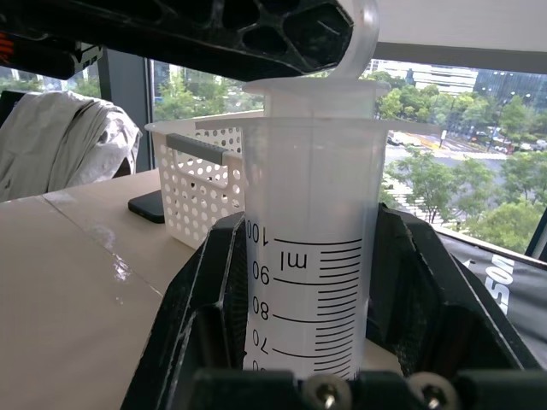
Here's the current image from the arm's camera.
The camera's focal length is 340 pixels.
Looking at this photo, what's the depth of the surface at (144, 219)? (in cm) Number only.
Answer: 43.4
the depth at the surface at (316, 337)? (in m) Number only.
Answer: 0.088
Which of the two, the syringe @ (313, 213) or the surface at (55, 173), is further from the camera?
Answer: surface at (55, 173)
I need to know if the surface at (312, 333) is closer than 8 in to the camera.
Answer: yep
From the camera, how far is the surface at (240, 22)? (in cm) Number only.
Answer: 7.3
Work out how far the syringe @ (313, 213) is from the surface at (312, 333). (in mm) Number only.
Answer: 33
